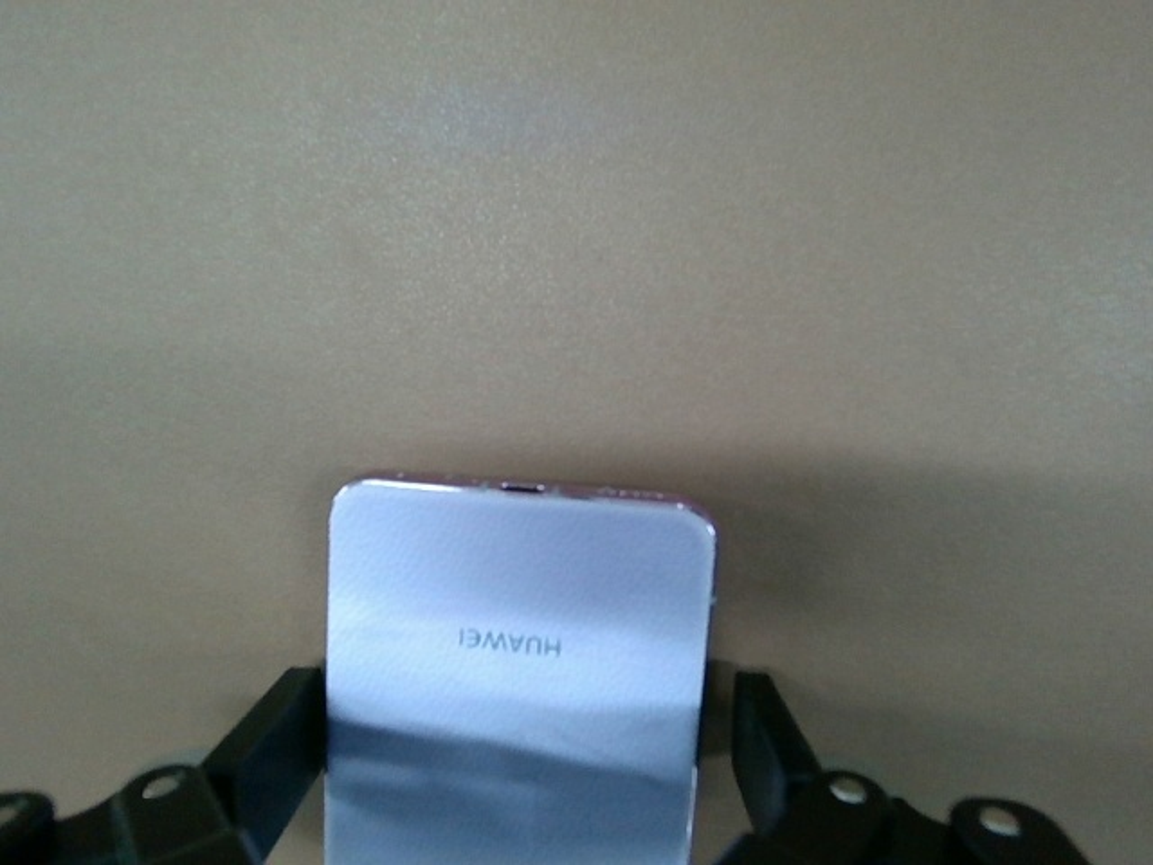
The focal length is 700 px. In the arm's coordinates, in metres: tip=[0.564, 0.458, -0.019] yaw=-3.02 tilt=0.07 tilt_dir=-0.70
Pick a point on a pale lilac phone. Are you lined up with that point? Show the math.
Pale lilac phone: at (517, 667)
Going straight down, the gripper lands at: (534, 689)
Gap right in the picture ≈ 0.000 m
Gap up in the picture ≈ 0.017 m
Picture right, in the arm's axes = (cos(yaw), sin(yaw)) = (cos(-3.02), sin(-3.02)) = (-0.993, -0.121)
Picture up, in the arm's axes = (-sin(yaw), cos(yaw)) = (0.121, -0.993)
Move = gap right × picture right + gap up × picture up = 0.000 × (-0.993, -0.121) + 0.017 × (0.121, -0.993) = (0.002, -0.017) m
New position = tip + move = (0.564, 0.458) + (0.002, -0.017) = (0.566, 0.441) m
Length of the move = √(0.002² + (-0.017)²) = 0.017 m
Lined up (within 0.02 m)? 0.017 < 0.02, so yes
